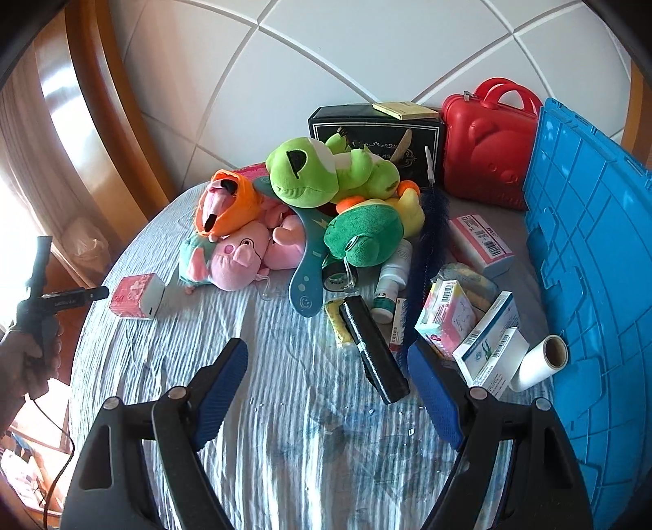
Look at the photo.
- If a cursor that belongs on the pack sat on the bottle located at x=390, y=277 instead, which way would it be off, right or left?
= right
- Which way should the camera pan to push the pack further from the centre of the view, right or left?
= right
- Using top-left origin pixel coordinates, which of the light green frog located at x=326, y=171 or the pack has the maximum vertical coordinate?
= the pack
